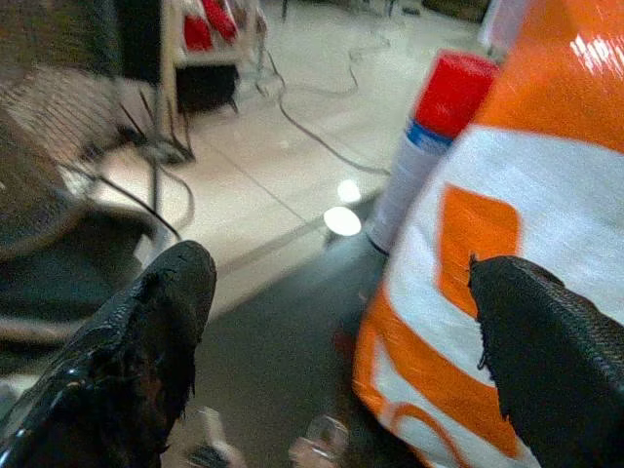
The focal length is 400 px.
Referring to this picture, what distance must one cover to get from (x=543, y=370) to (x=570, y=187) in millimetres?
110

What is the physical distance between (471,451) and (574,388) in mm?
181

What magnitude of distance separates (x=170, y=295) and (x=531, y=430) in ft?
0.240

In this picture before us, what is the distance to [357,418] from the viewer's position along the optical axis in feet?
0.919

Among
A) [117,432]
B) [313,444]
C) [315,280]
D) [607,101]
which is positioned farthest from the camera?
[315,280]

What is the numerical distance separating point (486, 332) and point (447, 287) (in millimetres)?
115

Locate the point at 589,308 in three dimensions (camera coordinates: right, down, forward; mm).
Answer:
(50, 14, 71)

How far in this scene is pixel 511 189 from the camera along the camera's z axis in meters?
0.175

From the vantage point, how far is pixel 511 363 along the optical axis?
0.083 meters

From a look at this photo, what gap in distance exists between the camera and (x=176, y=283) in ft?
0.258

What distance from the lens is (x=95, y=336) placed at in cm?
6.2

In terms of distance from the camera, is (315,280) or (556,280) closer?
(556,280)

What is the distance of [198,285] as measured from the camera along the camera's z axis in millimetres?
89

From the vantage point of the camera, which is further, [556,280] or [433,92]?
[433,92]

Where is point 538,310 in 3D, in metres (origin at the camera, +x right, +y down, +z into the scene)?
(0.043, 0.015, 0.075)

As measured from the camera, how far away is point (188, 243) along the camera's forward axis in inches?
3.96

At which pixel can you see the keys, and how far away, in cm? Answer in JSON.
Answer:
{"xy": [210, 450], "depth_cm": 24.8}

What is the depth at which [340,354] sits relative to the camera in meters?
0.315
